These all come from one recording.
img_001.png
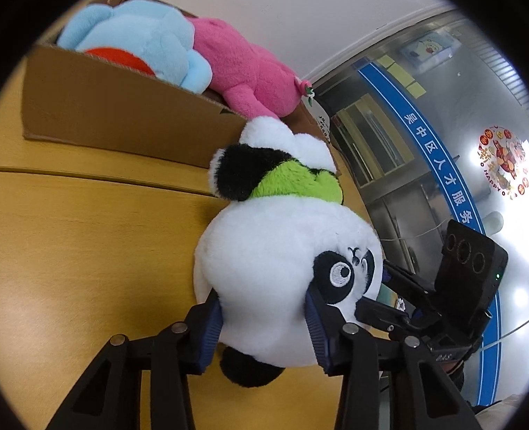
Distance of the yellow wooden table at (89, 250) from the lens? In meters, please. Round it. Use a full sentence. The photo places the yellow wooden table at (89, 250) at a depth of 0.13 metres.
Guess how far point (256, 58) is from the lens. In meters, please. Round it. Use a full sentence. In this image, the depth of point (256, 58) is roughly 0.30 metres.
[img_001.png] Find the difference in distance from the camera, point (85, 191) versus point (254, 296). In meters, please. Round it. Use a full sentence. Seen from the camera, point (85, 191) lies further off than point (254, 296) by about 0.04 metres.
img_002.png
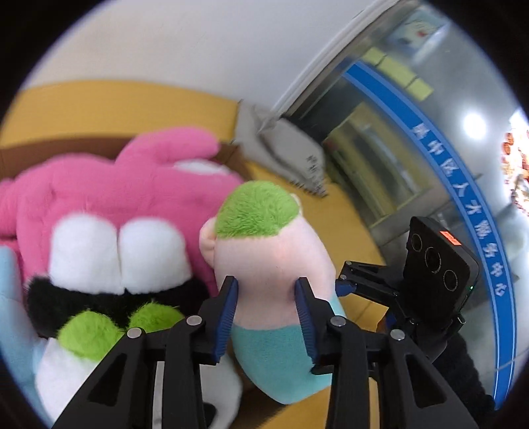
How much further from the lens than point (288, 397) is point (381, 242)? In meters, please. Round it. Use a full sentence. Taking point (288, 397) as the reference, point (381, 242) is farther away by 0.55 metres.
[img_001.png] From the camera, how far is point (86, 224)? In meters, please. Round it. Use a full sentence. In camera coordinates, point (86, 224) has a depth of 0.13 metres.
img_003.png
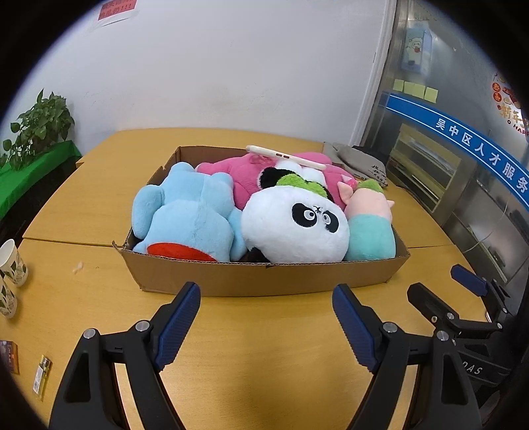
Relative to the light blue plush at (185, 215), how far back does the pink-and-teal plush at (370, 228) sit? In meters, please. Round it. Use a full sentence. Compared with the light blue plush at (185, 215), the pink-and-teal plush at (370, 228) is farther from the lens by 0.08 metres.
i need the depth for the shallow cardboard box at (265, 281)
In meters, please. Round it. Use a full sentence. The distance from the camera to the shallow cardboard box at (265, 281) is 0.25 metres.
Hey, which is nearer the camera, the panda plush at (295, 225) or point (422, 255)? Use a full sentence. Out of the panda plush at (295, 225) and point (422, 255), closest to the camera is the panda plush at (295, 225).
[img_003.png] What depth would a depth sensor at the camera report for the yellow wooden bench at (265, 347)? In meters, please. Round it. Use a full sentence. The distance between the camera and the yellow wooden bench at (265, 347) comes out to 0.23 metres.
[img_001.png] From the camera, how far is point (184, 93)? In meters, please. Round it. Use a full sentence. Point (184, 93) lies at roughly 0.14 metres from the camera.
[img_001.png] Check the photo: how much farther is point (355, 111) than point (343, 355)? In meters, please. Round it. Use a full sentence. Relative to the camera, point (355, 111) is deeper than point (343, 355) by 0.82 metres.
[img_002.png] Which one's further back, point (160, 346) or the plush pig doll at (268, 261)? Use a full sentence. Of point (160, 346) and the plush pig doll at (268, 261), the more remote from the camera is the plush pig doll at (268, 261).
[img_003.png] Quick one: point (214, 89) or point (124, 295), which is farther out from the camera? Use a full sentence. Of point (124, 295) and point (214, 89), the more remote from the camera is point (214, 89).
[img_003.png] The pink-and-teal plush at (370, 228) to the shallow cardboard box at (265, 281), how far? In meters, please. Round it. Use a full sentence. A straight line from the pink-and-teal plush at (370, 228) to the shallow cardboard box at (265, 281) would be 0.19 metres long.
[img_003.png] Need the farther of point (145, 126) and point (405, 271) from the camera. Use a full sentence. Depth comparison of point (145, 126) and point (405, 271): the farther is point (145, 126).
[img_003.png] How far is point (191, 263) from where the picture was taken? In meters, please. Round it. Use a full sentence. The depth of point (191, 263) is 0.20 metres.
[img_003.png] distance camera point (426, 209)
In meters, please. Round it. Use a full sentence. The scene depth at point (426, 209) is 0.71 metres.
